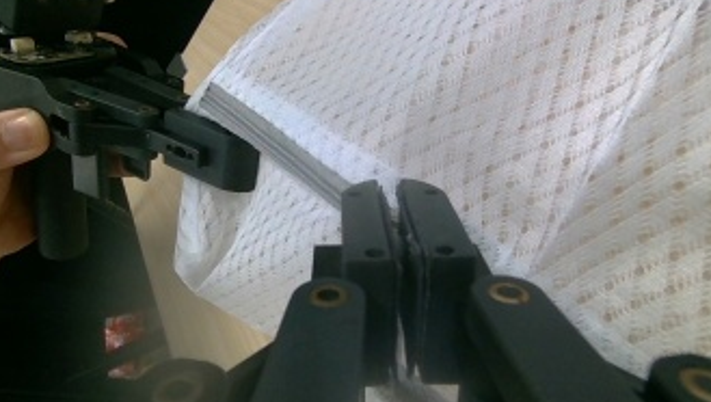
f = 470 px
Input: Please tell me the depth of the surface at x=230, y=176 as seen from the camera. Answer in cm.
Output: 16.6 centimeters or so.
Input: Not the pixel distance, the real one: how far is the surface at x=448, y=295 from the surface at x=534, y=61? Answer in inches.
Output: ~4.0 inches
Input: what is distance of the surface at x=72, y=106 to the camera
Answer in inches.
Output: 6.0 inches.
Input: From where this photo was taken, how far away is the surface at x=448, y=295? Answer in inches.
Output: Somewhere near 3.0 inches.
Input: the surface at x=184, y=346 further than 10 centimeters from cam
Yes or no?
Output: Yes
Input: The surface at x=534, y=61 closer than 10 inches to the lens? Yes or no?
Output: Yes
